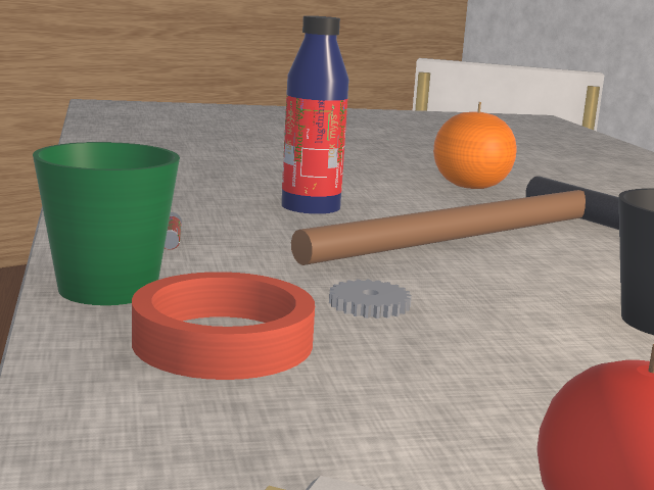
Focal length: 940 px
The gear located at 370,298 has a depth from the camera of 57 centimeters.
The estimated depth of the spot at 137,352 from the camera is 48 centimeters.
Comparing how far the spot at 461,227 and the spot at 496,72 are from the camera, the nearer is the spot at 461,227.
